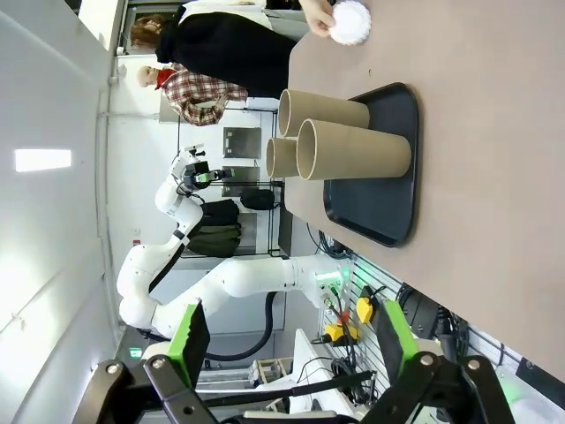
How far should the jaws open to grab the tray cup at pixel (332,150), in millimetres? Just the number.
71
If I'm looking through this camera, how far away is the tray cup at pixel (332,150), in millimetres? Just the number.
404
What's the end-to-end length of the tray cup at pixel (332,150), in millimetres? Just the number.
173
